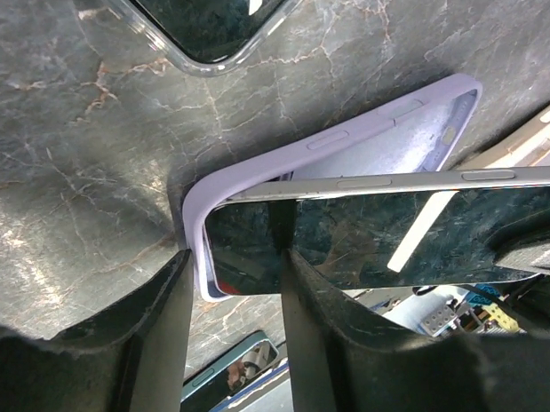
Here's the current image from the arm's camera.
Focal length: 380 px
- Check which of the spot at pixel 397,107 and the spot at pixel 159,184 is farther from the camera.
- the spot at pixel 397,107
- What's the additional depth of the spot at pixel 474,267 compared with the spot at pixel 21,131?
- 8.6 centimeters
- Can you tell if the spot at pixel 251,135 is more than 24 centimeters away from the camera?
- no
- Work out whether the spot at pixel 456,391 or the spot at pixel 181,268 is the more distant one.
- the spot at pixel 181,268
